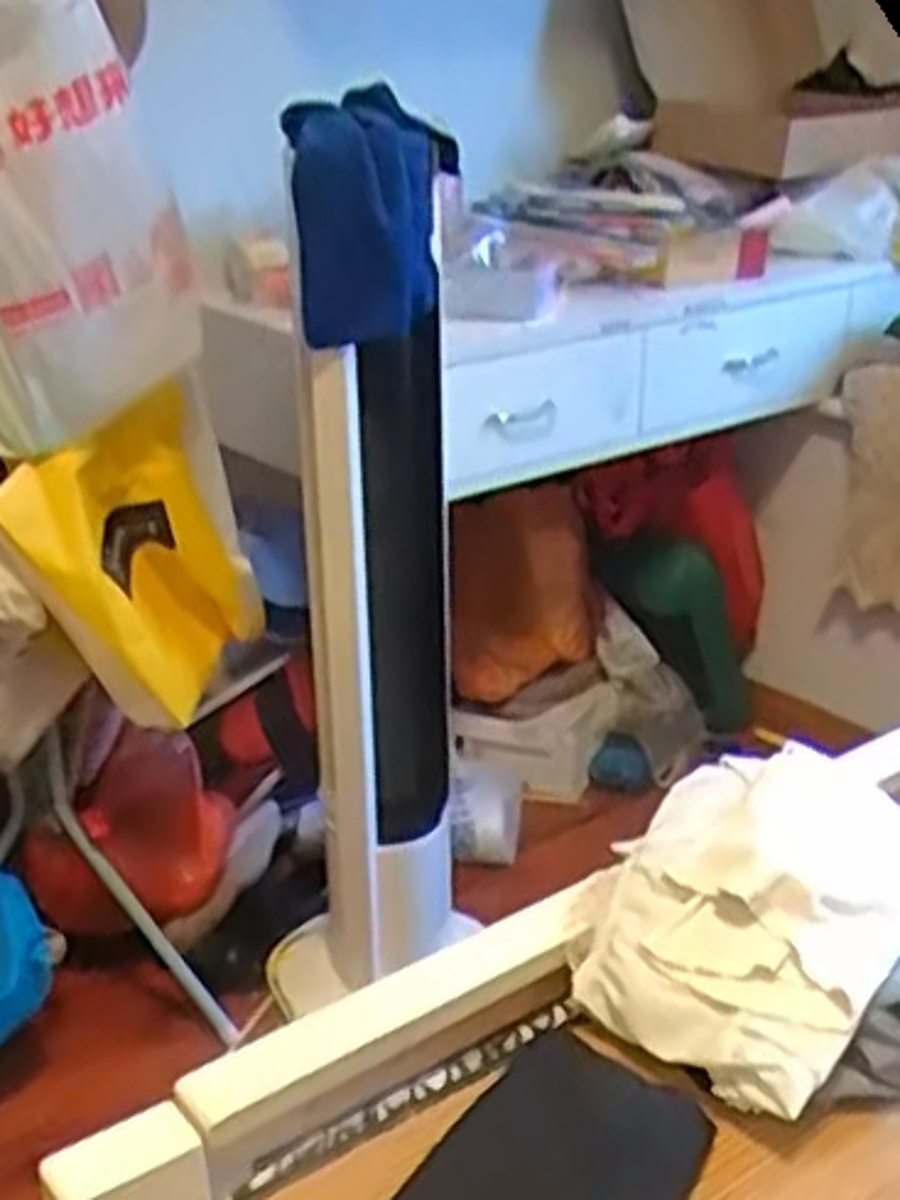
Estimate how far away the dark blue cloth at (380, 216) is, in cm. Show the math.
Opposite edges: (367, 85), (394, 339)
Actual size ≈ 25.6 cm
Size in the image = √((394 - 367)² + (339 - 85)²) = 255 px
Focal length ≈ 1370 px
Depth = focal length × actual size / size in the image = 1370 × 25.6 / 255 = 137.5 cm
